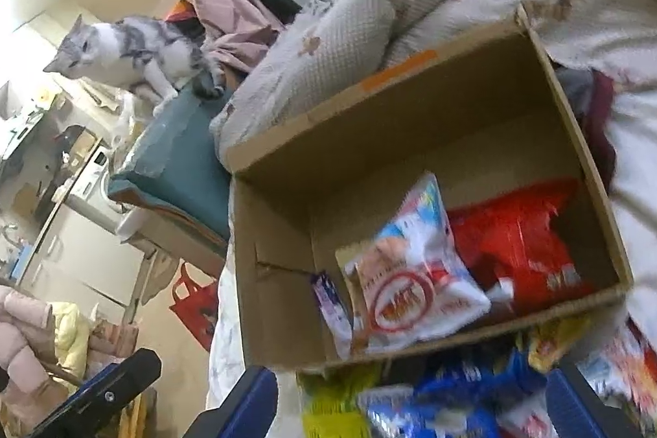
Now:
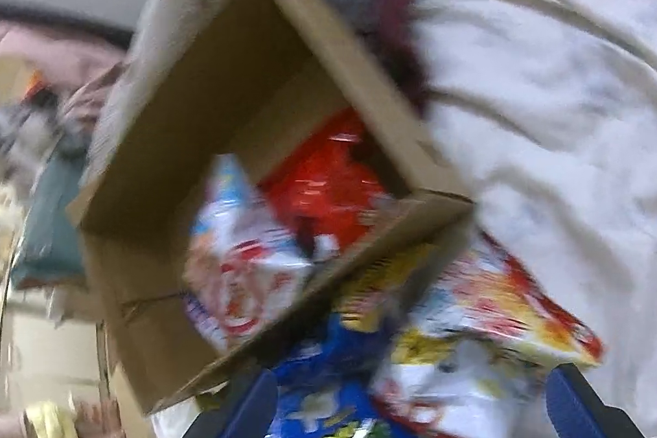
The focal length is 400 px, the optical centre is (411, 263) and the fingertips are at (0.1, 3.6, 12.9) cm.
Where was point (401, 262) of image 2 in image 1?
[571, 325]
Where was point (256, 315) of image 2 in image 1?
[409, 324]
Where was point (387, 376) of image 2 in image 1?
[531, 412]
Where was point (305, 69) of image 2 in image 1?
[508, 125]
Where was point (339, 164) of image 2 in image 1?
[539, 226]
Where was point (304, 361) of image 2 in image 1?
[467, 381]
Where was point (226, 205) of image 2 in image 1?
[424, 220]
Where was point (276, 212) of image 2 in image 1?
[455, 242]
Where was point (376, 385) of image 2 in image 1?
[514, 417]
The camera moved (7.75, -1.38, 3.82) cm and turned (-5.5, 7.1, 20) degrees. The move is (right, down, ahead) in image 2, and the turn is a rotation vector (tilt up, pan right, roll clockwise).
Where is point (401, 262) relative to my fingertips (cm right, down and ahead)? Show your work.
In image 1: (571, 325)
Lens distortion: too large to triangulate
Estimated depth ≈ 20.4 cm
Right of the camera = (x - centre x) × depth / focal length = (401 - 411) × 20.4 / 400 = -0.5 cm
Down from the camera = (y - centre y) × depth / focal length = (262 - 263) × 20.4 / 400 = -0.1 cm
From the fingertips = (right, down, depth) - fingertips = (-0.5, -0.1, 20.4) - (0.1, 3.6, 12.9) = (-0.6, -3.7, 7.5) cm
If I closed now, would that point be between the fingertips? no
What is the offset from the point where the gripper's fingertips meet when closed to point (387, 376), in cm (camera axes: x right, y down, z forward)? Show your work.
In image 1: (531, 412)
Lens distortion: too large to triangulate
Estimated depth ≈ 19.2 cm
Right of the camera ≈ -1.2 cm
Down from the camera ≈ 5.6 cm
From the fingertips = (right, down, depth) - fingertips = (-1.2, 5.6, 19.2) - (0.1, 3.6, 12.9) = (-1.3, 2.0, 6.3) cm
If I closed now, would that point be between the fingertips? no
